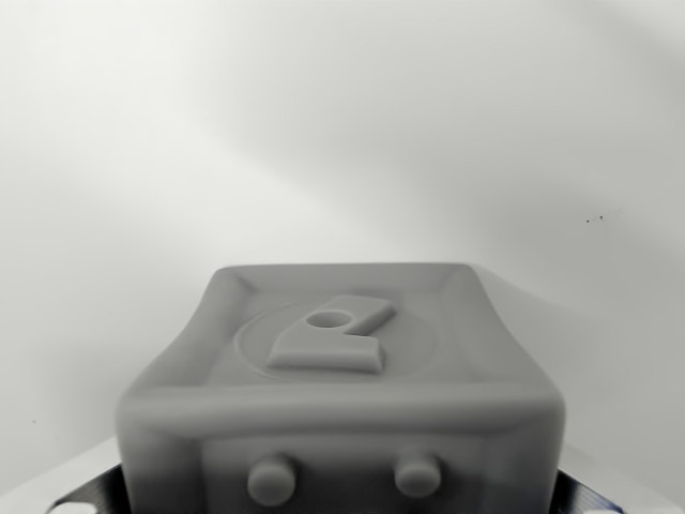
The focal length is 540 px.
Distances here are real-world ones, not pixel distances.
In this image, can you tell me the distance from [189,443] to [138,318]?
58 mm

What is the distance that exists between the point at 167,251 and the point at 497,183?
71 millimetres

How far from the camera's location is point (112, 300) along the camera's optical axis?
11.9 centimetres

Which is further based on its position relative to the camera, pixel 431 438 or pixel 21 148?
pixel 21 148

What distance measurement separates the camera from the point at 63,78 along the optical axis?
10.7 centimetres

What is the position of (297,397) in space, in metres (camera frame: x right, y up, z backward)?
(-0.007, -0.018, -0.070)

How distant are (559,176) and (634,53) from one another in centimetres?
2.6

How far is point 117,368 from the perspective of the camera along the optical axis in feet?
0.407

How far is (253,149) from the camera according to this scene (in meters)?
0.110

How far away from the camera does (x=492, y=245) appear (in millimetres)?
116

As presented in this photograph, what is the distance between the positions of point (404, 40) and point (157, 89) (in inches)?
1.93

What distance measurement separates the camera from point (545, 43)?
0.105m

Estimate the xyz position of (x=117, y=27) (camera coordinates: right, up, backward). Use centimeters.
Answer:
(-4.4, 4.4, -10.4)

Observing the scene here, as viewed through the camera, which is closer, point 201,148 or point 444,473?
point 444,473

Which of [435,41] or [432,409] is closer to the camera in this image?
[432,409]

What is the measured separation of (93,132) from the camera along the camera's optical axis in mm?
109

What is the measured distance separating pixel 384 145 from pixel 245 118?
2.8cm

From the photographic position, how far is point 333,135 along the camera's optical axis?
11.0 centimetres

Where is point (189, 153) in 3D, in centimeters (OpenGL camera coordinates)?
(-3.3, 2.1, -11.1)

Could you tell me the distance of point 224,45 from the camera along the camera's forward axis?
10.5 cm
